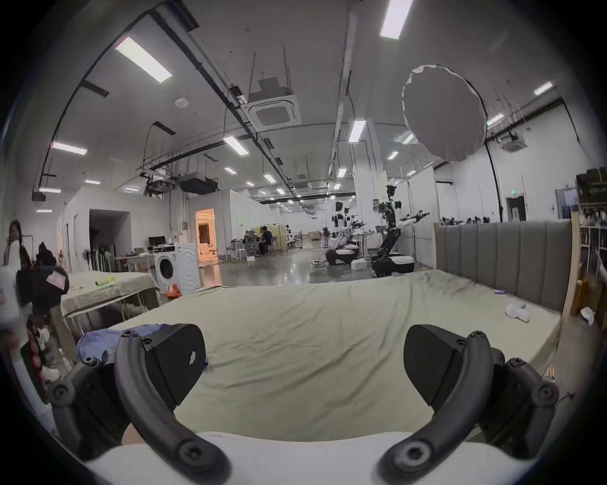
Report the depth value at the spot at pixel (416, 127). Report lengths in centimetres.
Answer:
Approx. 122.4 centimetres.
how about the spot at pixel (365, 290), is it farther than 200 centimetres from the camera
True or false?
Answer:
False.
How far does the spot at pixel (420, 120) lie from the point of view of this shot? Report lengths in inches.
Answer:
Approx. 44.7 inches.
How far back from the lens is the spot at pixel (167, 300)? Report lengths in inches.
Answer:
Approx. 87.0 inches.
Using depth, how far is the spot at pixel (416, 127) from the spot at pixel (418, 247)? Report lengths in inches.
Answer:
Approx. 104.9 inches.
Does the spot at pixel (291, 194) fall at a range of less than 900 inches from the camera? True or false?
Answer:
True.
